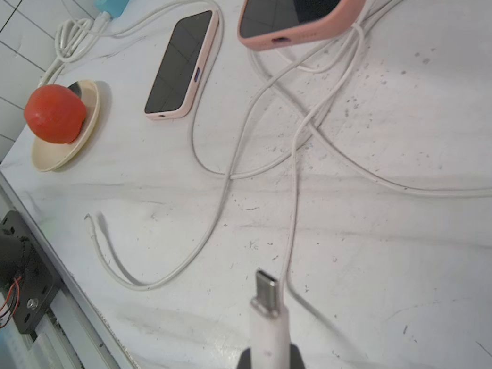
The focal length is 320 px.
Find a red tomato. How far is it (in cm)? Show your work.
Location: (54, 110)
Endpoints: (44, 140), (64, 86)
Size in the image = sqrt((64 - 44)^2 + (140 - 86)^2) = 58 px
Physical size: about 7.8 cm
Distance from the camera = focal length * physical size / size in the image = 320 * 7.8 / 58 = 43.0 cm
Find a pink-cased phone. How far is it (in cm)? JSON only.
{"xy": [327, 27], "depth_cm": 13.7}
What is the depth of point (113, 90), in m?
0.479
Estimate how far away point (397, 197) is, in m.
0.231
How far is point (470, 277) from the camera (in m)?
0.195
